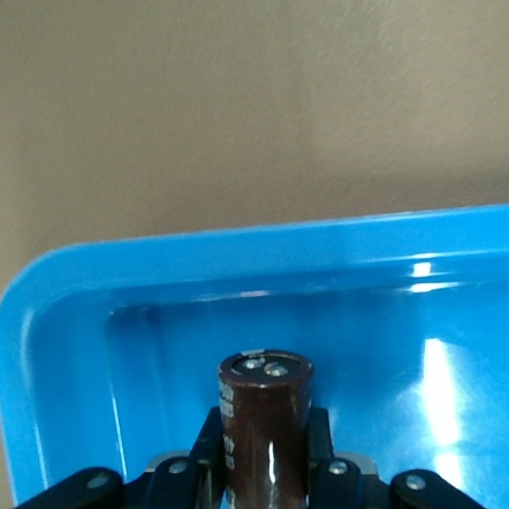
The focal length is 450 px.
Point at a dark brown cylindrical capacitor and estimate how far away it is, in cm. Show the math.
Position in the image: (265, 385)
Edge pixels: (225, 451), (305, 451)
Size in pixels = 305 - 225 = 80 px
Physical size ≈ 2.4 cm
Distance from the camera = focal length · physical size / size in pixels = 450 · 2.4 / 80 = 13.5 cm
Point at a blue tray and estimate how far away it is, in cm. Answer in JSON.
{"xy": [483, 342], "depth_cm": 15.6}
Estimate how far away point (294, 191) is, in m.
0.158
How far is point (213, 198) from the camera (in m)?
0.161
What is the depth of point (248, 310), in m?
0.162
